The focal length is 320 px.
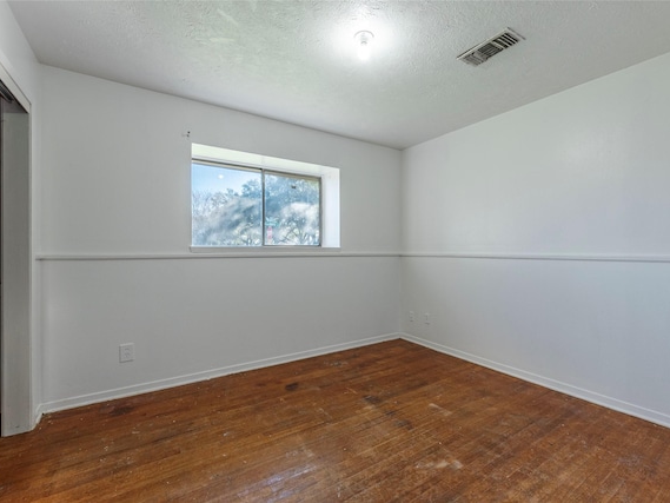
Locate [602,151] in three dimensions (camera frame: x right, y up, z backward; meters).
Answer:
(2.06, 0.77, -2.41)

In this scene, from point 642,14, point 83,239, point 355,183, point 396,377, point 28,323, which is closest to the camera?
point 642,14

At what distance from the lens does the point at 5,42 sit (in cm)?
175

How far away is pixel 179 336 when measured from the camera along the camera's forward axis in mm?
2812

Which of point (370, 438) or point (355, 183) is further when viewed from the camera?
point (355, 183)

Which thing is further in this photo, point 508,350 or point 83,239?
point 508,350

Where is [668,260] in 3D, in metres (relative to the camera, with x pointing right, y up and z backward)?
(2.25, -0.06, -2.10)

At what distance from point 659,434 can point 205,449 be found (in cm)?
284

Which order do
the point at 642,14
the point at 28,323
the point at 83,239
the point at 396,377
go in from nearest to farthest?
1. the point at 642,14
2. the point at 28,323
3. the point at 83,239
4. the point at 396,377

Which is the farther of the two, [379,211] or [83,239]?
[379,211]

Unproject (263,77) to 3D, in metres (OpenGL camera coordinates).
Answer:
(-0.54, 1.33, -2.45)

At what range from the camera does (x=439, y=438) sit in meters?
1.95

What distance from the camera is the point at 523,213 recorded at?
9.64 ft

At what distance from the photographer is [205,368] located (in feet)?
9.58

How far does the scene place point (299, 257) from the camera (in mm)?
3458

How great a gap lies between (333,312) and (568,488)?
248 centimetres

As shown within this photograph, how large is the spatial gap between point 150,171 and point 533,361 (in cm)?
371

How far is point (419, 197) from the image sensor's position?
4.01 m

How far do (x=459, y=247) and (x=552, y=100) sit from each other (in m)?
1.57

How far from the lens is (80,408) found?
2.40 meters

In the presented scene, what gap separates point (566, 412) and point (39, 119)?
4289 millimetres

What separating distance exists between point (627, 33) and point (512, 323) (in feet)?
7.52

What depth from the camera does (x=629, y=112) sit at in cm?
228
